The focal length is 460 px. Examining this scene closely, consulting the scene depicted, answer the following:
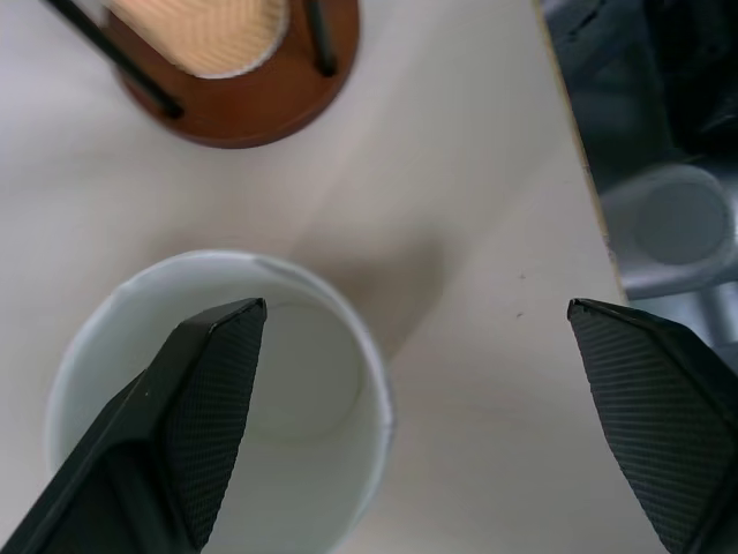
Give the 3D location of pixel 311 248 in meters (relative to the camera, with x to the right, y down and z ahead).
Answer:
(-0.023, -0.012, 0.184)

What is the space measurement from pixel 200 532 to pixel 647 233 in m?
0.369

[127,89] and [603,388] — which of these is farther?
[127,89]

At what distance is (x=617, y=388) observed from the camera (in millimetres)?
84

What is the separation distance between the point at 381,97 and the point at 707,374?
157 mm

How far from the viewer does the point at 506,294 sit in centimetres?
17.9

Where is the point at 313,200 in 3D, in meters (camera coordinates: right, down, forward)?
(-0.023, -0.032, 0.185)

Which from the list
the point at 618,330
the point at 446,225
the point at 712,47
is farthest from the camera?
the point at 712,47

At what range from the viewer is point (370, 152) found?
0.186 metres

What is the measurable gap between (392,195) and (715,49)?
0.820 ft

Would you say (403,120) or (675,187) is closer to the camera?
(403,120)

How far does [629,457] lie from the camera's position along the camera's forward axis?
0.263 ft

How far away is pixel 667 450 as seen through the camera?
0.232ft

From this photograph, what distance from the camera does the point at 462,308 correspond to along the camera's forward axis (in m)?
0.179

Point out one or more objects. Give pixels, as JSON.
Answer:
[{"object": "cup wall", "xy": [376, 398]}]

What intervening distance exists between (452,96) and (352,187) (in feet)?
0.183

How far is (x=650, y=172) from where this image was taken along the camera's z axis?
34.3 cm

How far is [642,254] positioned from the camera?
0.344 metres
